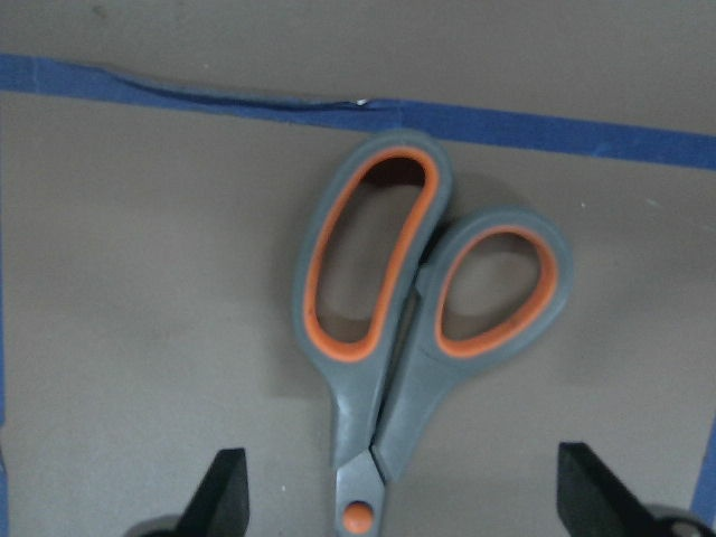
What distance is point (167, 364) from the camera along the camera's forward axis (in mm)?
162

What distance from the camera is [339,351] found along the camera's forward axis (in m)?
0.154

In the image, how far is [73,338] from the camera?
15.9 centimetres

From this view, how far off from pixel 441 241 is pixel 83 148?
10.6cm

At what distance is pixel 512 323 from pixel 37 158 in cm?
14.6

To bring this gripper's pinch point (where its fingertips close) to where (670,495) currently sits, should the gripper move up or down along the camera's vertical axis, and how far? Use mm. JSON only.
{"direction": "down", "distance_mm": 19}

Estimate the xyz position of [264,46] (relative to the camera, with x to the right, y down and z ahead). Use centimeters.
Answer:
(-2.6, -6.2, 14.4)

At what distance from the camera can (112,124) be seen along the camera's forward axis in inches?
5.77

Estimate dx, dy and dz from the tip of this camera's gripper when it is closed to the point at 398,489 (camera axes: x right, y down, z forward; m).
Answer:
(0.001, 0.015, 0.013)

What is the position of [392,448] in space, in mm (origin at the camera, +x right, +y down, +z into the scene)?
(10, 55, 161)

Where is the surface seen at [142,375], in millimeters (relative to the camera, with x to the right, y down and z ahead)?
(-68, 33, 162)

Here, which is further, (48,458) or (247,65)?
(48,458)

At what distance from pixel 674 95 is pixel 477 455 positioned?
0.411 feet

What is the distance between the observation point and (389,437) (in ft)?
0.525

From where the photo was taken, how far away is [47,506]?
0.558 ft

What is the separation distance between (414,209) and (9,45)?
0.120 meters

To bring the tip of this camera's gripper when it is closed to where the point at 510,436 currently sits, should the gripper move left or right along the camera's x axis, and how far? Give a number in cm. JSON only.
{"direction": "right", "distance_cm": 3.7}

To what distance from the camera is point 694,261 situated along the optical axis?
0.160m

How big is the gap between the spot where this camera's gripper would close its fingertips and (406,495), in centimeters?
2.2

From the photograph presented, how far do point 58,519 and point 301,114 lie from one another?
0.504 feet

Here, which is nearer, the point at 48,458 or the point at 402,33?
the point at 402,33

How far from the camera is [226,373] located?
16.3 cm

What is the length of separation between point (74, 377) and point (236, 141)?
0.089m

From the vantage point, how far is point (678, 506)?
0.581 feet
